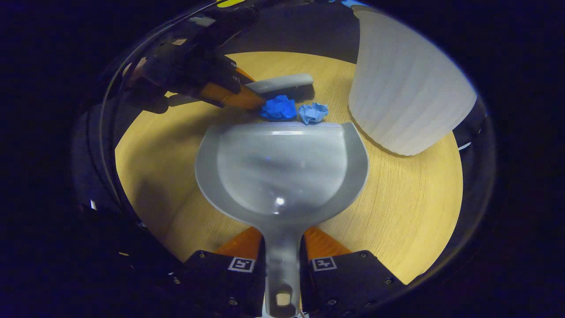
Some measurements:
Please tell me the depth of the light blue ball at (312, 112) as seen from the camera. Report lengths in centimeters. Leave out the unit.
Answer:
18.7
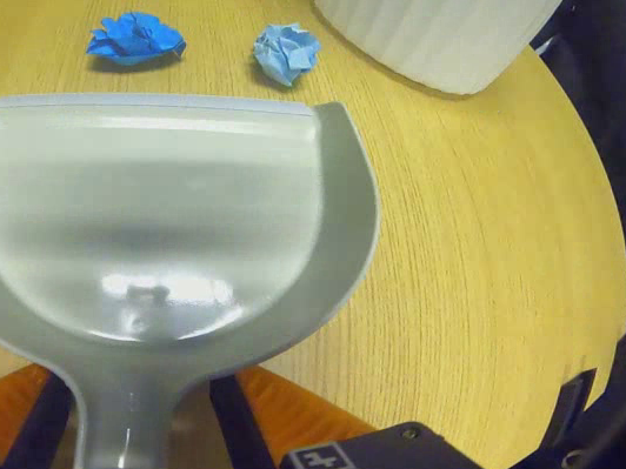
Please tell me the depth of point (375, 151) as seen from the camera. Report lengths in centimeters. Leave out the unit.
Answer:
22.7
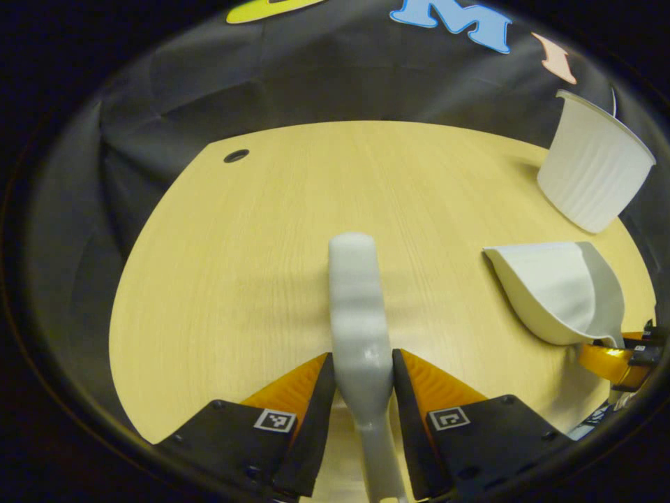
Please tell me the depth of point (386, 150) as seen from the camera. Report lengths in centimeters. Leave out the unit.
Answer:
34.0
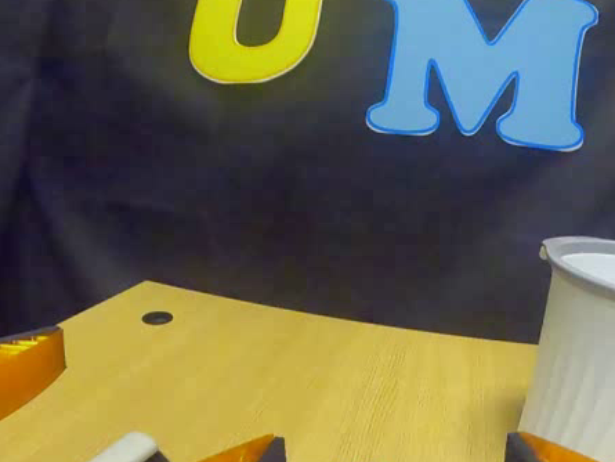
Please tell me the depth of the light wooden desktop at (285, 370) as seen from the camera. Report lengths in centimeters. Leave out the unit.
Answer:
56.9
